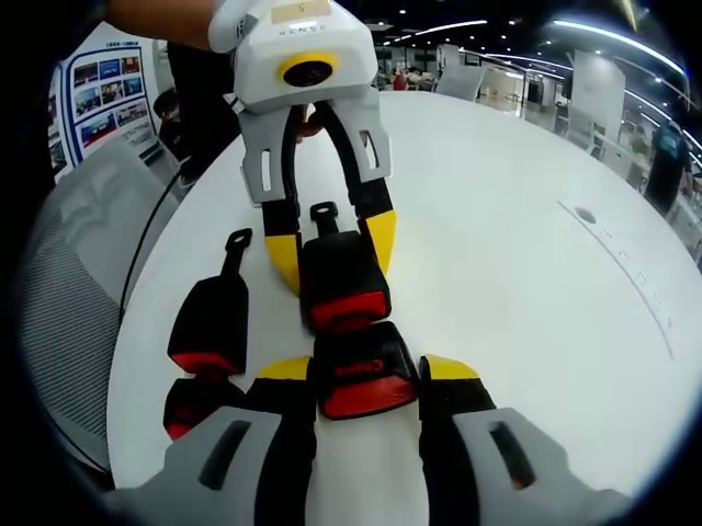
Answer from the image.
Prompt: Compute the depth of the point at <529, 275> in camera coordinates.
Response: 0.160 meters

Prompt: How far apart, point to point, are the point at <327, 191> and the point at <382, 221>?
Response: 0.150 meters

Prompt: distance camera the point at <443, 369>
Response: 0.088 meters

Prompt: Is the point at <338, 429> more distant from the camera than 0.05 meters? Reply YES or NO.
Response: YES

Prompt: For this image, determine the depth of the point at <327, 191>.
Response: 0.282 meters

